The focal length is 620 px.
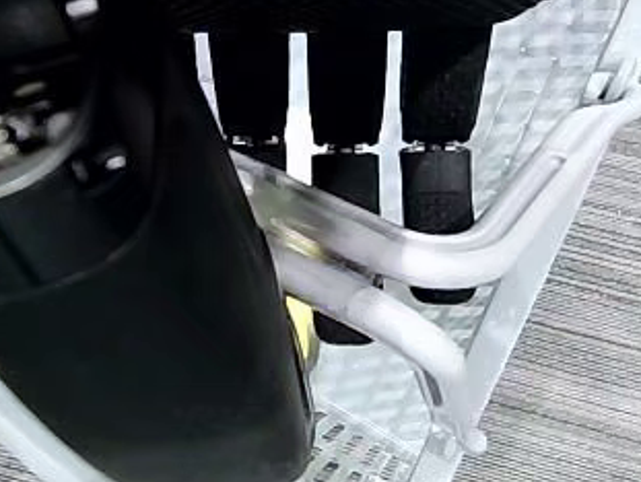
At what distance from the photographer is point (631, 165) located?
2.313 feet

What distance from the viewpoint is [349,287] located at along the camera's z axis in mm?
108

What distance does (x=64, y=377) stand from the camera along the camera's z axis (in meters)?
0.07

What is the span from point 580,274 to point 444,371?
59.5 centimetres

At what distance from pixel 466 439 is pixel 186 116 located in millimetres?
192

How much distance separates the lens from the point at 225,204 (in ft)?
0.22

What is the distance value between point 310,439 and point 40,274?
6.1 centimetres

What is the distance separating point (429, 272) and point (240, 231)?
4.4 cm

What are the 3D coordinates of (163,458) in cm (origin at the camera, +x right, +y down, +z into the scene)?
(-2.1, 2.9, 8.4)

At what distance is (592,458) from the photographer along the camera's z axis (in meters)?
0.60

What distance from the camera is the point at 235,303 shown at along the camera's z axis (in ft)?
0.24

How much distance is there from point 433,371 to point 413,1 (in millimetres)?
76

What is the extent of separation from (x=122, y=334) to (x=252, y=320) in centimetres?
1.7

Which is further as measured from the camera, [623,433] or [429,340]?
[623,433]

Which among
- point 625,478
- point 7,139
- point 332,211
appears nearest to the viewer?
point 7,139

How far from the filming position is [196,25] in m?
0.07

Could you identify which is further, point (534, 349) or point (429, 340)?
point (534, 349)

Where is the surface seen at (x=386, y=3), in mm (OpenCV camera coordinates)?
(7, -26, 67)

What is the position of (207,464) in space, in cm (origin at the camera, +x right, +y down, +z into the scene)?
(-1.6, 3.2, 8.8)

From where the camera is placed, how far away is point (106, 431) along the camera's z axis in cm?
7.7

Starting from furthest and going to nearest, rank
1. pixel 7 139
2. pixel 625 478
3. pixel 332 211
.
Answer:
1. pixel 625 478
2. pixel 332 211
3. pixel 7 139

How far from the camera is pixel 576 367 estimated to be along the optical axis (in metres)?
0.63

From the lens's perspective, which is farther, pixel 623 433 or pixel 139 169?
pixel 623 433
